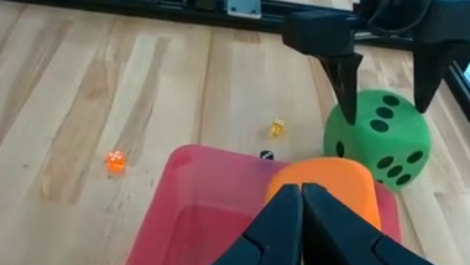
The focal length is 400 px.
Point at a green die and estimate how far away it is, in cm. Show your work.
Position in the image: (386, 141)
Edge pixels: (332, 110), (427, 158)
Size in the image = √((427 - 332)² + (158 - 110)²) = 106 px
True size ≈ 10.0 cm
Depth = focal length × true size / size in the image = 400 × 10.0 / 106 = 37.7 cm
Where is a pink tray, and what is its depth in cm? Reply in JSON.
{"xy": [207, 202], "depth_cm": 37.0}
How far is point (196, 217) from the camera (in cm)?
35.9
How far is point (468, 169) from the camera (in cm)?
46.7
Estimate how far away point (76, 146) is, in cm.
39.4
